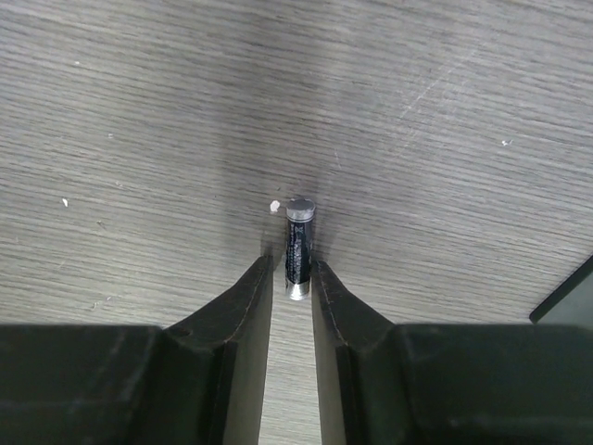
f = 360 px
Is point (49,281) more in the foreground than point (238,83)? no
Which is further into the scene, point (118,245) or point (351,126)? point (118,245)
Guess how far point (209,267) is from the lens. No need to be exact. 15 centimeters
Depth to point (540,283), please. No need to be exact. 15 centimeters
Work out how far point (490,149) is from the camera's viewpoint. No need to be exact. 12 centimeters
